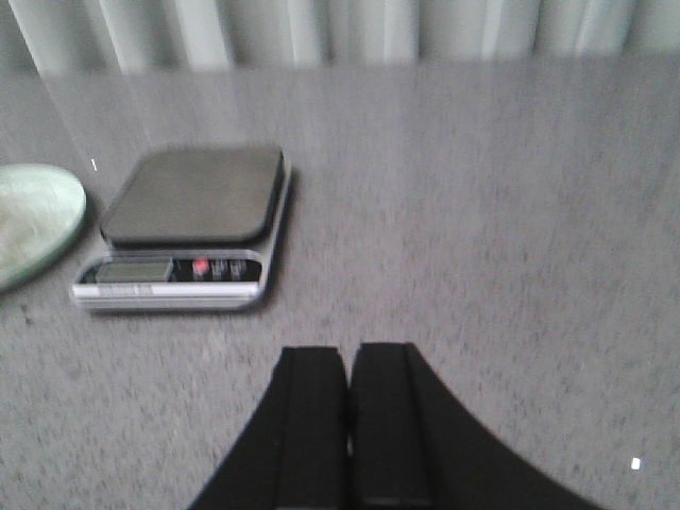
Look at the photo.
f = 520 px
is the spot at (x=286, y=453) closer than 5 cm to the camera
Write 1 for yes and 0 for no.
0
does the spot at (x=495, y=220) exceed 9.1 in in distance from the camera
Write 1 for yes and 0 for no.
1
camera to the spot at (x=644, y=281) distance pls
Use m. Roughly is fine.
0.39 m.
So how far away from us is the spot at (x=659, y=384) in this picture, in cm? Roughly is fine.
33 cm.
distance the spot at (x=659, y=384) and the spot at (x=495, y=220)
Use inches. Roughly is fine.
7 in.
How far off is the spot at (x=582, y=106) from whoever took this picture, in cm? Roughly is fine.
59 cm.
